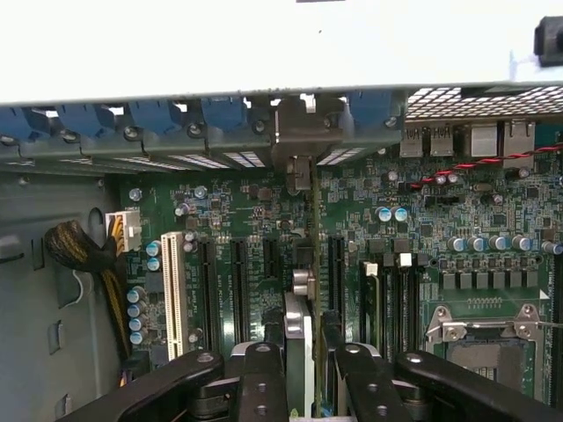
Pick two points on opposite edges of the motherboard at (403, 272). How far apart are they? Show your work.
Real span ≈ 27.5 cm
Endpoints: (126, 263), (555, 278)
Span in pixels = sqrt((555 - 126)^2 + (278 - 263)^2) = 429 px
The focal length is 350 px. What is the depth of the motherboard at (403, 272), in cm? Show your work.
Depth = focal length * real span / span in pixels = 350 * 27.5 / 429 = 22.4 cm
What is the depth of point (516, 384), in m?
0.22
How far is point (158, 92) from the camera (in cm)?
6.8
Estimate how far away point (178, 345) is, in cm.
21.3
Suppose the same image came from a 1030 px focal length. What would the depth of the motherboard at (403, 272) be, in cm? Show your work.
Depth = focal length * real span / span in pixels = 1030 * 27.5 / 429 = 66.0 cm
